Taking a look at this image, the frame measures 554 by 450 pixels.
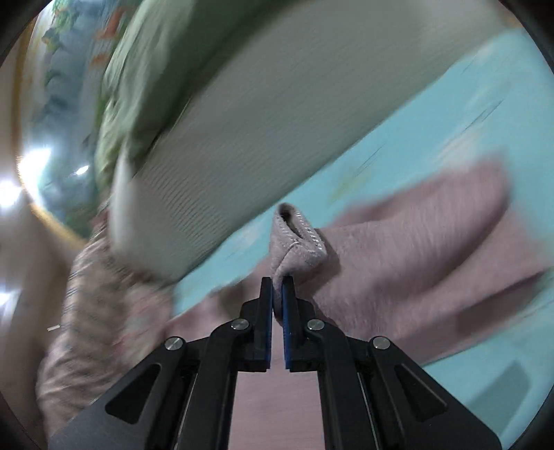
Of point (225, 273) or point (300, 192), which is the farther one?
point (225, 273)

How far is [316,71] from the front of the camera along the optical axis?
0.281 metres

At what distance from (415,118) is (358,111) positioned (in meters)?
0.109

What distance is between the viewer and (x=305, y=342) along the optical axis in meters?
0.072

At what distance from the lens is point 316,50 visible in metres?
0.258

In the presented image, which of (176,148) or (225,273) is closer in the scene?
(176,148)

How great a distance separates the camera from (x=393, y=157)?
242 mm

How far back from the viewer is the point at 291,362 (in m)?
0.065

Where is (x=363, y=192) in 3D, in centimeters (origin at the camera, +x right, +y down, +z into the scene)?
(11.9, -4.9, 26.5)

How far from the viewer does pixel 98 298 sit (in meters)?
0.577

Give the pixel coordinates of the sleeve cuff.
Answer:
(297, 242)

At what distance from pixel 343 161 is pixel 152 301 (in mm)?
798

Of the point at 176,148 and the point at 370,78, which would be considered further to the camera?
the point at 176,148

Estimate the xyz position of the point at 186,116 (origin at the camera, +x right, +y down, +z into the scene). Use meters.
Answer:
(-0.166, -0.214, 0.334)

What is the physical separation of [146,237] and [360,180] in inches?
24.15

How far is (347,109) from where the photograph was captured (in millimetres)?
310

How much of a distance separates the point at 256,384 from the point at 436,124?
0.450 meters

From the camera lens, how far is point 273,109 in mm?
327
